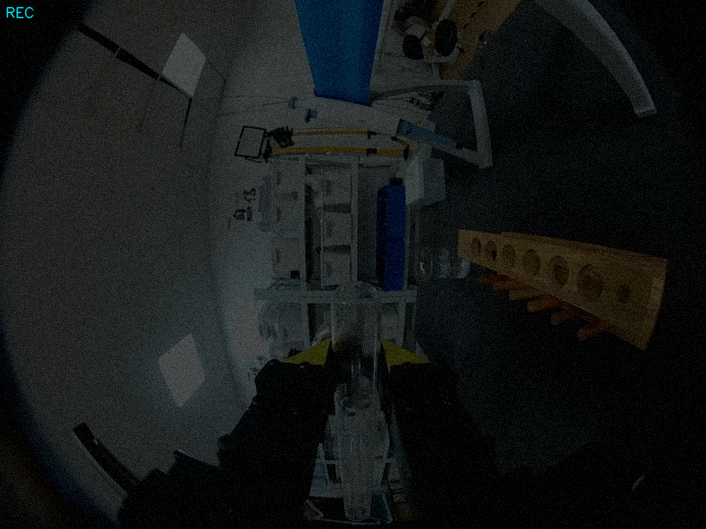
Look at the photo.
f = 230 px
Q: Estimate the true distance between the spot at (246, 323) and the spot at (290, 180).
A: 1.78 meters
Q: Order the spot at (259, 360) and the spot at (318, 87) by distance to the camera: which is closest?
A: the spot at (318, 87)
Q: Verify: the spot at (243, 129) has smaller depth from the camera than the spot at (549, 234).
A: no
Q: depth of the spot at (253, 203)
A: 2.28 meters
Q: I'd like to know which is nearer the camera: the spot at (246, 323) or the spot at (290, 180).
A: the spot at (290, 180)
